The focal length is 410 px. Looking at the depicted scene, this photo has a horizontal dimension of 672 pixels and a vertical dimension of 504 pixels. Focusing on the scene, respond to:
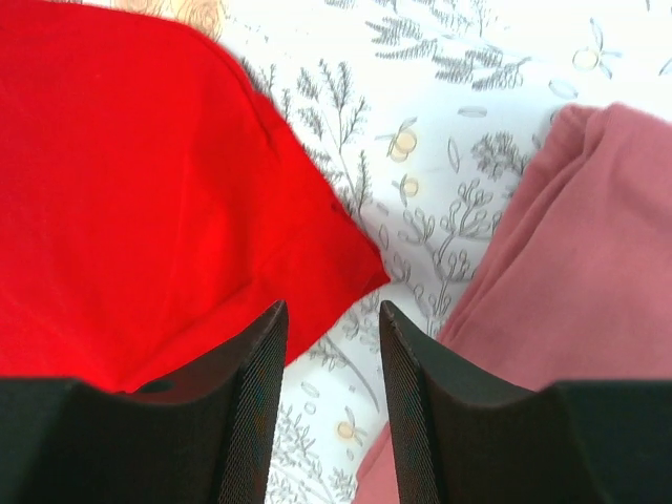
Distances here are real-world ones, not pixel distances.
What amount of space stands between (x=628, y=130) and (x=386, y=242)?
0.10 metres

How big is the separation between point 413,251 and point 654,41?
0.12 meters

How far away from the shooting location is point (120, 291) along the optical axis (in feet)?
0.81

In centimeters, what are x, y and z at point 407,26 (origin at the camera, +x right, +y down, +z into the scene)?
(3.0, -9.6, 17.2)

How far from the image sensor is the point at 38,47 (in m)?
0.23

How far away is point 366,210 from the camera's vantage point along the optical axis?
7.62 inches

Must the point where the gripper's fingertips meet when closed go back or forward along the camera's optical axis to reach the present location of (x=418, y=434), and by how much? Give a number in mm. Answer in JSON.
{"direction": "back", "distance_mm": 72}

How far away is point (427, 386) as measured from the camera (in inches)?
2.94

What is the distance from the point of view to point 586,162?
132 millimetres

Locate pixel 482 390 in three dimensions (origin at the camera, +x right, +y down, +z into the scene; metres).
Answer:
(0.025, 0.023, 0.071)

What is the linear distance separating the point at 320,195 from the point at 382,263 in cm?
4.3

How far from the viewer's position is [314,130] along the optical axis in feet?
0.64

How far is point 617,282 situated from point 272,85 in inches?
6.51

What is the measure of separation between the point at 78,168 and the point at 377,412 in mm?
220

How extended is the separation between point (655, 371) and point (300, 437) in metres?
0.17

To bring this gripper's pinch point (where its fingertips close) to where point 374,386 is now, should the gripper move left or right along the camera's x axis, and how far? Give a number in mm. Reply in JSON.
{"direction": "right", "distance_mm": 21}

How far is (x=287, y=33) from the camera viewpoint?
189 millimetres

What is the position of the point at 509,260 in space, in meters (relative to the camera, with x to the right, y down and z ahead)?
(0.065, 0.002, 0.155)

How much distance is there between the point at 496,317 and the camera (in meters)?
0.16

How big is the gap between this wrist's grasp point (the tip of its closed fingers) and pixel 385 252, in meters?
0.06

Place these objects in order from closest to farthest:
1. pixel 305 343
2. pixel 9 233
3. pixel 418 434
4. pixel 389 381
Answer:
pixel 418 434
pixel 389 381
pixel 305 343
pixel 9 233

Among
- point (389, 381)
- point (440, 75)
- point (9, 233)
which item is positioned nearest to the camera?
point (389, 381)

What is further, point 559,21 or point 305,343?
point 305,343

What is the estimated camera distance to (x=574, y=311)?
0.476ft

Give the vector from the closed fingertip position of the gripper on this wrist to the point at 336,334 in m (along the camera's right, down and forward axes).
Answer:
(0.001, 0.021, 0.062)

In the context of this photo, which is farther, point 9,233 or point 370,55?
point 9,233

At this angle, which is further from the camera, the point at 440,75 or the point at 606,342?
the point at 440,75
